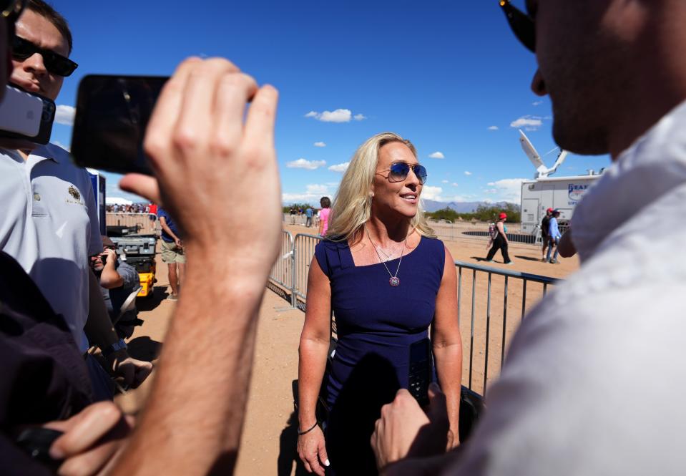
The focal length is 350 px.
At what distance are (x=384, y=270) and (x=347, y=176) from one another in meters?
0.88

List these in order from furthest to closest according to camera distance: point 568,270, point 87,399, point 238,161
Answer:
point 568,270, point 87,399, point 238,161

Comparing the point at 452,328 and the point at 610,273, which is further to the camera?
the point at 452,328

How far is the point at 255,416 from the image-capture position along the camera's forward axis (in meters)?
3.86

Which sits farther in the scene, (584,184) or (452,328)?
(584,184)

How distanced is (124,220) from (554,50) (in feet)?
78.4

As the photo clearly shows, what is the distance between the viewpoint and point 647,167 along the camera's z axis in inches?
19.9

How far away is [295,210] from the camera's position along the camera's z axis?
55.6m

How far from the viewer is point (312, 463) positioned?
2082 millimetres

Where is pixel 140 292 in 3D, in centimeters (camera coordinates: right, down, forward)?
(-402, 108, 701)

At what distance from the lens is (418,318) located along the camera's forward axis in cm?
210

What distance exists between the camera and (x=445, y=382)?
214 centimetres

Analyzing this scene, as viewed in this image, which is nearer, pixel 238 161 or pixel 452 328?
pixel 238 161

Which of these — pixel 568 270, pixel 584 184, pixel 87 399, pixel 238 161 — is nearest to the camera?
pixel 238 161

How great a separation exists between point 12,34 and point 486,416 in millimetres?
1411

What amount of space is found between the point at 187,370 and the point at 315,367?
1.62 m

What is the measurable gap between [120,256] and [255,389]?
14.5 ft

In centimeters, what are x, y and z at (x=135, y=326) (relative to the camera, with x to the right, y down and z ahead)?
(-359, 152, 611)

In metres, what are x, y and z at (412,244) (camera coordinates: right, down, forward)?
(0.47, 0.04, 2.39)

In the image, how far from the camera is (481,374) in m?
4.79

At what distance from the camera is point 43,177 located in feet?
5.83

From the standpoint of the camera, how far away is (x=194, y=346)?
0.69 metres

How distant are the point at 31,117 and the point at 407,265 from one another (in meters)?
1.86
